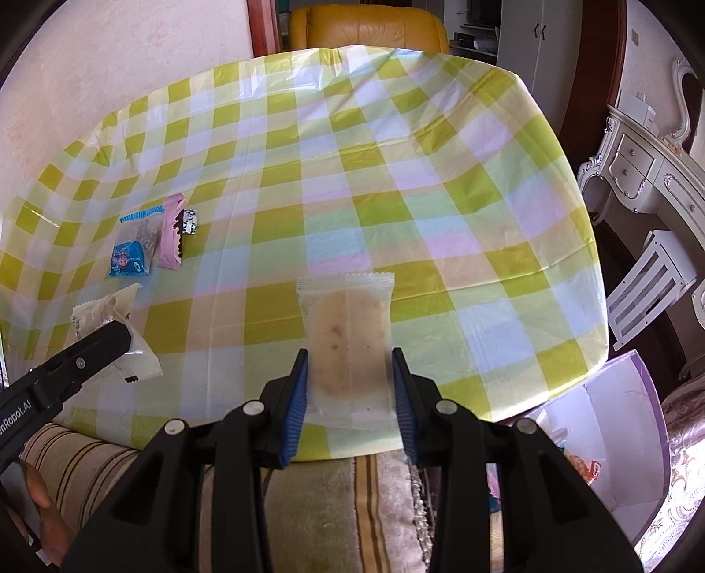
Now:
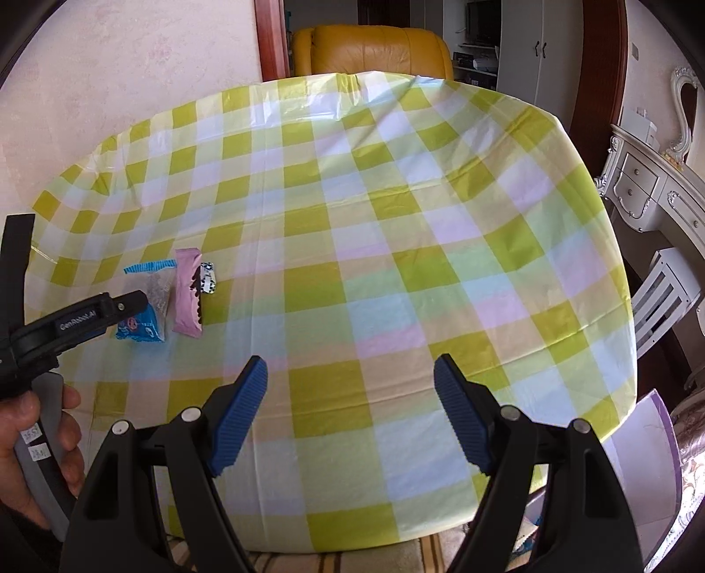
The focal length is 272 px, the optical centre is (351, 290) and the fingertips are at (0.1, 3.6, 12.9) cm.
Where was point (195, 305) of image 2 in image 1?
[177, 242]
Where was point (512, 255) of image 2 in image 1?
[469, 199]
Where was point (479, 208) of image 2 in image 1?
[441, 160]
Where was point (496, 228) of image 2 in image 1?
[456, 176]
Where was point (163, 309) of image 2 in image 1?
[150, 249]
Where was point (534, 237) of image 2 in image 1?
[493, 183]
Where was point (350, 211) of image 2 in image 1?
[321, 165]
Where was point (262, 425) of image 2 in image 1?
[218, 334]
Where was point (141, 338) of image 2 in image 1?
[130, 273]
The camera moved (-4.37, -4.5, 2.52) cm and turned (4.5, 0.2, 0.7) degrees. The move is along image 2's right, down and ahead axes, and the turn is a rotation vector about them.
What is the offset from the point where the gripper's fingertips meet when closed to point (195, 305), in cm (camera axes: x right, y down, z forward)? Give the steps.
Same point in image 1: (177, 242)
Lens distortion: too large to triangulate
Estimated depth ≈ 22.4 cm
Right of the camera ≈ -14.5 cm
Down from the camera ≈ 1.4 cm
From the fingertips = (right, down, depth) − fingertips = (-14.5, 1.4, 22.4) − (0.1, 3.6, 12.9) = (-14.6, -2.2, 9.5) cm
Is that point where the fingertips would close? no
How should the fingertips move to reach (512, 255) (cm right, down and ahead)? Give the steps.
Same point in image 1: (469, 199)
Lens distortion: too large to triangulate
Estimated depth ≈ 26.3 cm
Right of the camera ≈ 17.9 cm
Down from the camera ≈ -3.9 cm
From the fingertips = (right, down, depth) − fingertips = (17.9, -3.9, 26.3) − (0.1, 3.6, 12.9) = (17.8, -7.5, 13.4) cm
Is that point where the fingertips would close? no
